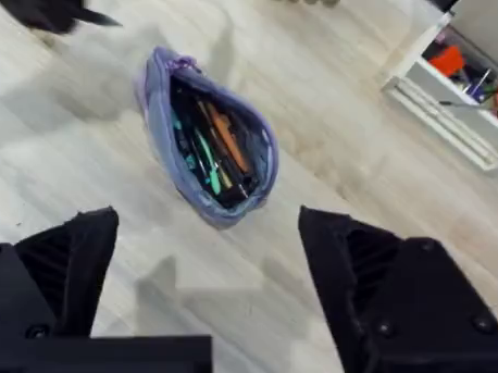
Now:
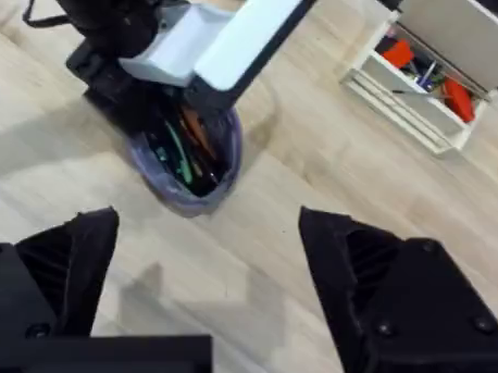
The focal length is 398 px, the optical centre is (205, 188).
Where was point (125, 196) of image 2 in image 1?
[151, 203]
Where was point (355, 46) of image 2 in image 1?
[399, 50]
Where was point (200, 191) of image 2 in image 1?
[228, 203]
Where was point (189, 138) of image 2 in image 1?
[219, 147]
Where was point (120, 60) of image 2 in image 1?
moved
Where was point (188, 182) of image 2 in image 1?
[217, 192]
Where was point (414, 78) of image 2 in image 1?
[465, 88]
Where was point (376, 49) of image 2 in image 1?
[423, 55]
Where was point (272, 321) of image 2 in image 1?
[297, 340]
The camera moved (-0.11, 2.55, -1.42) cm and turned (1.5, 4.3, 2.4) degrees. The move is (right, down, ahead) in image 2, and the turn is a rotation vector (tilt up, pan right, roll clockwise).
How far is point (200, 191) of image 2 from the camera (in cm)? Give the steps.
In image 1: (228, 203)
Lens distortion: small
With the camera's turn undone = (228, 203) rotated by (-1.5, -4.3, -2.4) degrees = (199, 213)
Parallax in y = 213 - 191 = 22 px
Pixels from centre = 213 - 188 = 25 px
Depth = (focal length * move down - pixels from centre * move ahead) / parallax = (398 * 2.55 - 25 * (-1.42)) / 22 = (1014.9 - (-35.5)) / 22 = 1050.4 / 22 = 47.7 cm
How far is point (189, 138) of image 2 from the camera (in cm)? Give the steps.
In image 1: (219, 147)
Lens distortion: small
With the camera's turn undone = (219, 147) rotated by (-1.5, -4.3, -2.4) degrees = (188, 158)
Parallax in y = 158 - 138 = 20 px
Pixels from centre = 158 - 188 = -30 px
Depth = (focal length * move down - pixels from centre * move ahead) / parallax = (398 * 2.55 - (-30) * (-1.42)) / 20 = (1014.9 - 42.6) / 20 = 972.3 / 20 = 48.6 cm
